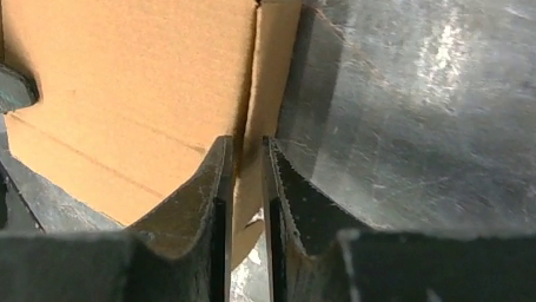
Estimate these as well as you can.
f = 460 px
The estimated depth of the plain brown cardboard paper box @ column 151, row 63 from the camera is 6.2 inches.
The lateral shift required before the jaws line up with the plain brown cardboard paper box is 1.3 inches left.
